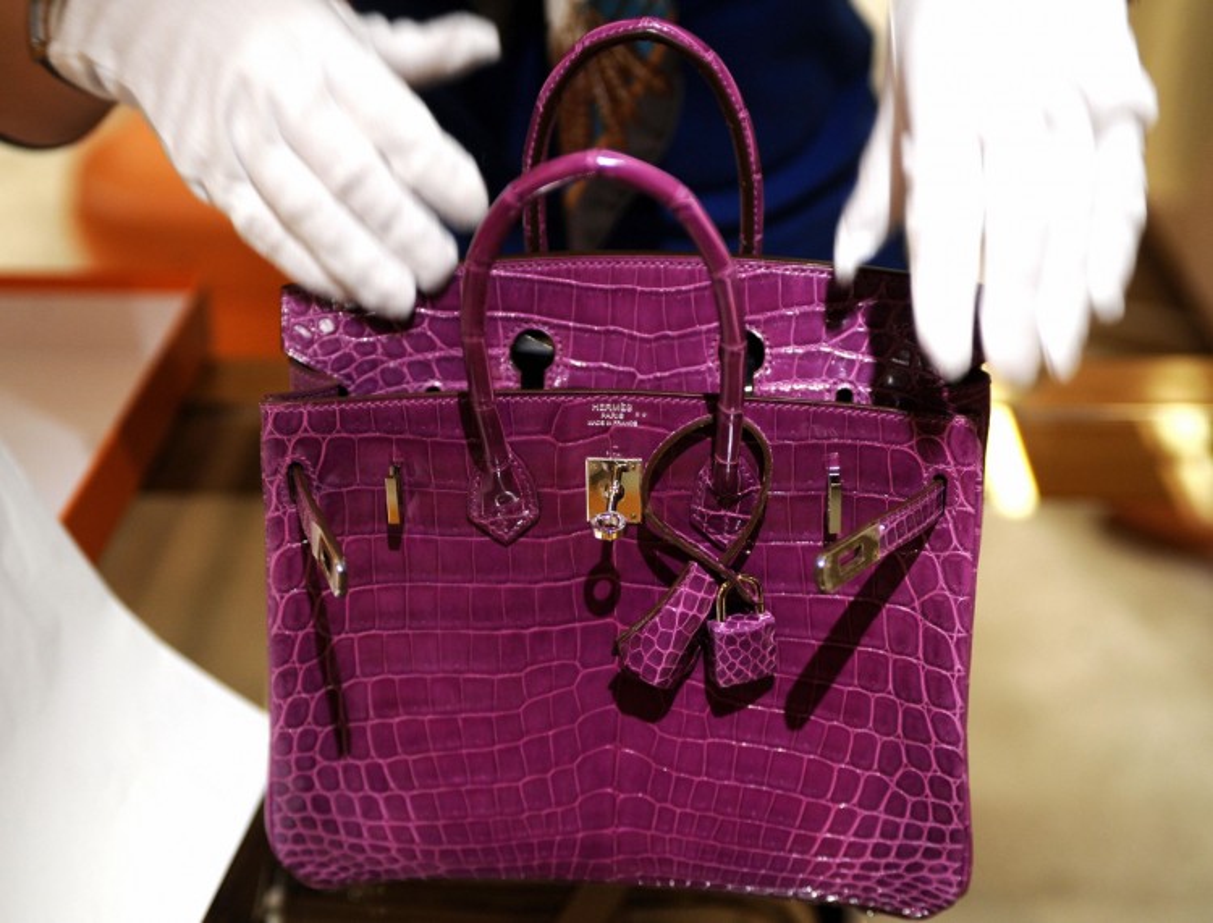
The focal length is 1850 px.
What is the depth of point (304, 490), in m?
0.668
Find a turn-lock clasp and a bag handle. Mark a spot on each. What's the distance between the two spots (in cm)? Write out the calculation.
Turn-lock clasp: at (612, 495), depth ≈ 66.6 cm
Bag handle: at (498, 464), depth ≈ 65.8 cm
Offset across the image ≈ 4.2 cm
Depth offset = 66.6 - 65.8 = 0.8 cm
Total distance = sqrt(offset across the image^2 + depth offset^2) = sqrt(4.2^2 + 0.8^2) = 4.3 cm
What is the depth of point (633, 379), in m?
0.677
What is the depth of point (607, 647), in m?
0.686
